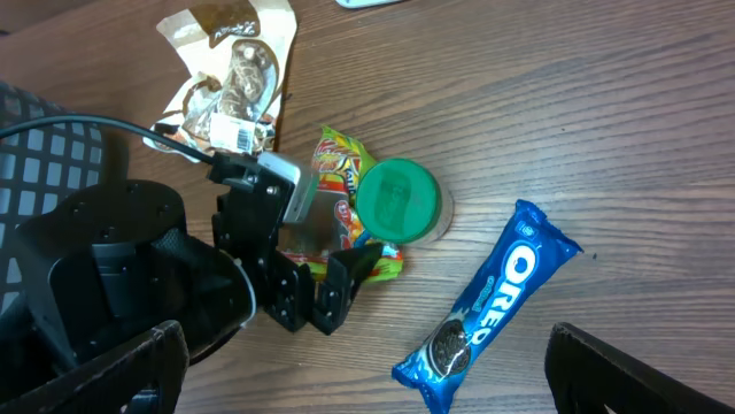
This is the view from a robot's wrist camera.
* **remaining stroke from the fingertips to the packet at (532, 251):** 7 in.
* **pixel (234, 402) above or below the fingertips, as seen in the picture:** Below.
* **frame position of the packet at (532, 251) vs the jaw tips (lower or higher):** Higher.
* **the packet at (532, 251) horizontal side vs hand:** Right.
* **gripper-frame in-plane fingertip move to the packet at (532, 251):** 5 in right / 3 in down.
